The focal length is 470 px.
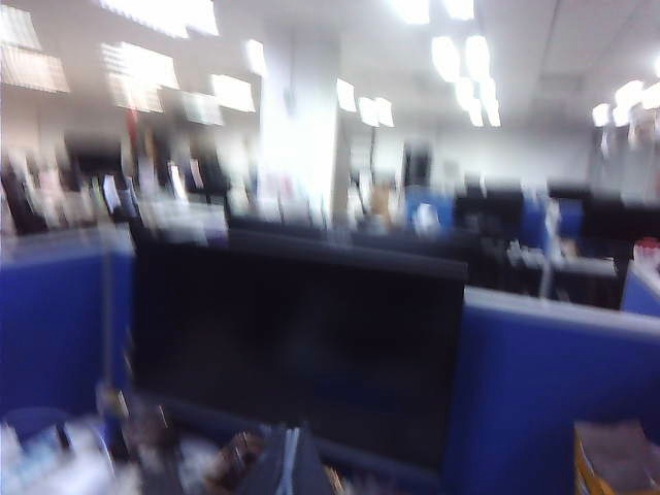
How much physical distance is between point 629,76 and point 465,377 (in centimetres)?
544.3

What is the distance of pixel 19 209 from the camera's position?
268.6 centimetres

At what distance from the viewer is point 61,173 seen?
3257 mm

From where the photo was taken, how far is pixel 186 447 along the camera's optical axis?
1033mm

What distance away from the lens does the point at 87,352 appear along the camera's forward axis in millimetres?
1112

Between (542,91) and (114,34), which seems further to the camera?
(542,91)

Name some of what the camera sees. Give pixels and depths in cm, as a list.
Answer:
- monitor (300, 345): 79.8 cm

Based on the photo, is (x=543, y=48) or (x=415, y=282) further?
(x=543, y=48)

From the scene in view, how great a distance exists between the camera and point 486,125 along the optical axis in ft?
18.970

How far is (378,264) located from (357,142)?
5.135 m

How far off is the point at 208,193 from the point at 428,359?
354.8 centimetres

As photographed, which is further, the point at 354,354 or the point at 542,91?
the point at 542,91

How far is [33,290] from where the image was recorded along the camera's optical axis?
3.198 ft

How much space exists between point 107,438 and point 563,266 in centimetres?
228.7

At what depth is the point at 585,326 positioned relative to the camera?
2.485 ft

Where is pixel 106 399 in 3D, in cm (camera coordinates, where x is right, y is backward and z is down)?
(-52.4, -107.9, 35.1)

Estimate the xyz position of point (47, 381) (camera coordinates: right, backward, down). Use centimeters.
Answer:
(-63.4, -103.6, 29.7)

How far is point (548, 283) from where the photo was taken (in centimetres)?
255.6
